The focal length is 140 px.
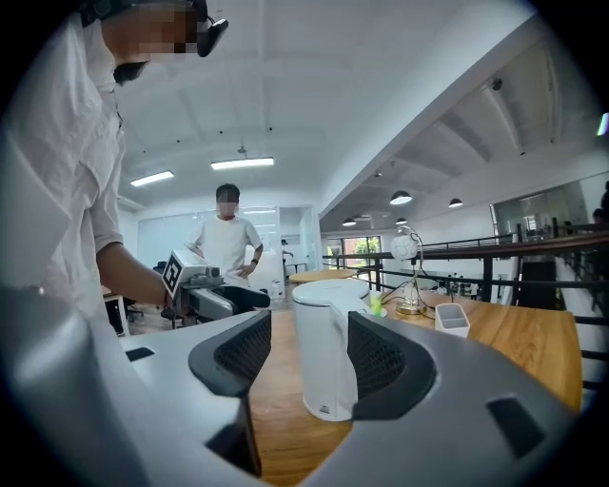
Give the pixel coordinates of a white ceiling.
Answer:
(313, 75)

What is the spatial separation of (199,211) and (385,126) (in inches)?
166.09

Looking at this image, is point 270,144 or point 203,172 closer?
point 270,144

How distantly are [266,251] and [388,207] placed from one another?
218.08 inches

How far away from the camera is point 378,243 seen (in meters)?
6.75

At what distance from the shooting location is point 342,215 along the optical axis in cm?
570.1

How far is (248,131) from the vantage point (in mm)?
2465

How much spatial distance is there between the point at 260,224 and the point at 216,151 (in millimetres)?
2058

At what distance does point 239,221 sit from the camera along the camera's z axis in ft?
3.97

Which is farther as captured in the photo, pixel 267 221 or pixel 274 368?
pixel 267 221

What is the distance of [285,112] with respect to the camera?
217.9 centimetres

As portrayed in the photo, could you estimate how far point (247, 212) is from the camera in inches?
136.42

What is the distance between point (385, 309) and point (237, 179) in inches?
160.65

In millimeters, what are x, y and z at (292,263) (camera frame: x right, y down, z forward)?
(-471, 804, 5125)

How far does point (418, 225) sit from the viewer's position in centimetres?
565.9

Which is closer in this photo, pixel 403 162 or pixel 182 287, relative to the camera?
pixel 182 287

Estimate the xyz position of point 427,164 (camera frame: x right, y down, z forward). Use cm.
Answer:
(357.7, -227.9, 316.8)

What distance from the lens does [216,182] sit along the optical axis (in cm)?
333.7
